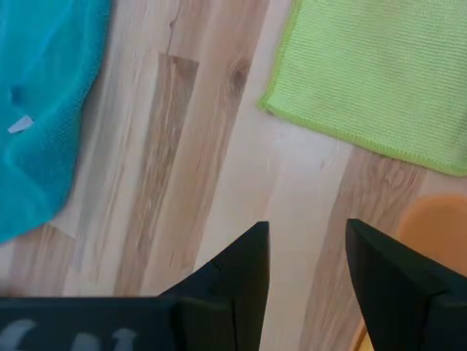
Operator: Which way is the lime green towel at <442, 82>, left or right of the gripper jaws?
Robot: Right.
Operator: How far to go forward till I'm level with the lime green towel at <442, 82> (cm)?
Robot: 9.6 centimetres.
Operator: How far should the hand move laterally to line up with the teal towel at <33, 63> (cm)?
Robot: Left 24.2 centimetres.
Operator: tcp to the teal towel at <33, 63> along the approach axis, how far
Measure in cm.
Robot: 22.0 centimetres.
Operator: Camera frame question: should the TCP go up or down to point at the teal towel at <33, 63>?
Robot: Up.
